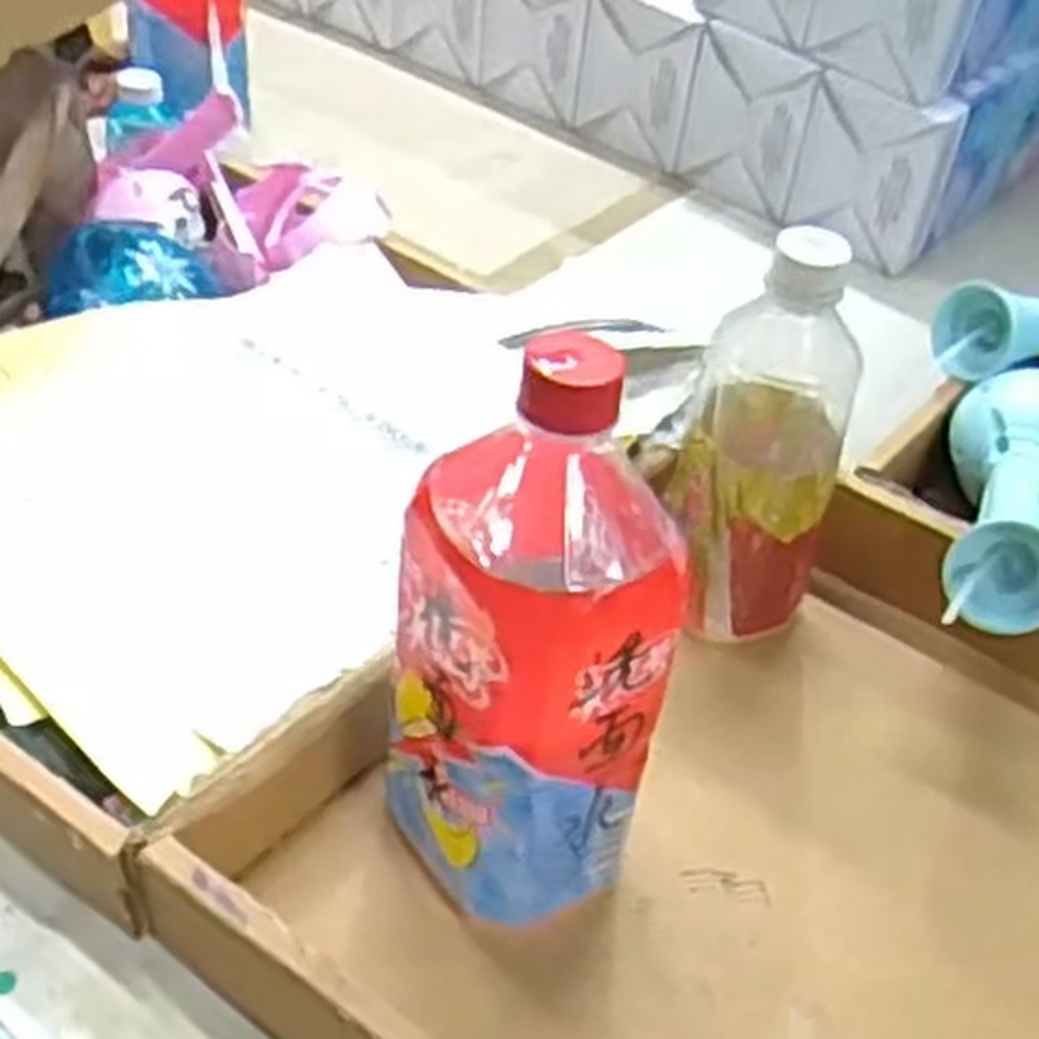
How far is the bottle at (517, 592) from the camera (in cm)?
46.9
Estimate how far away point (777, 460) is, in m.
0.568
